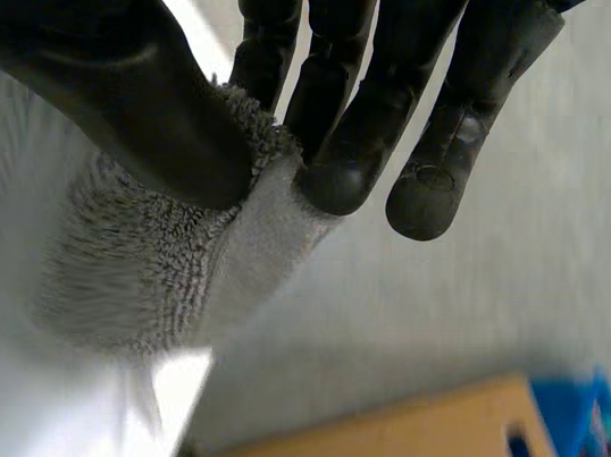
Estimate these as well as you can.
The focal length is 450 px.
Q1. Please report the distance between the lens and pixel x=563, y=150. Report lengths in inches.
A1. 24.6 in.

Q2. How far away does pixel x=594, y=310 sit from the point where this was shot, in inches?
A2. 28.9 in.

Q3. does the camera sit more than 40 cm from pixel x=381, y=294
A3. Yes.

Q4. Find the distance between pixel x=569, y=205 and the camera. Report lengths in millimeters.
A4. 661 mm.

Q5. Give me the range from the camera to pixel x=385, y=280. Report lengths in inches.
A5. 30.2 in.

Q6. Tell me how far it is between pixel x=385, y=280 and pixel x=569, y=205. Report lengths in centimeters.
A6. 29.2 cm.

